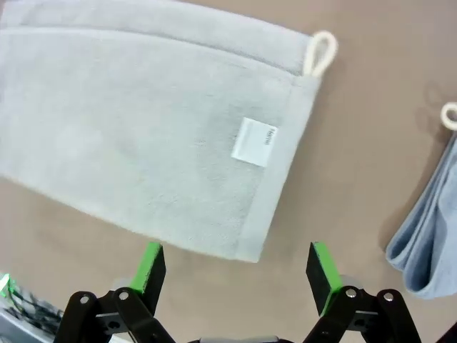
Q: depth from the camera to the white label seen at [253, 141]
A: 7.6 inches
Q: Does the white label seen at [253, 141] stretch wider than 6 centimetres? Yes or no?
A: no
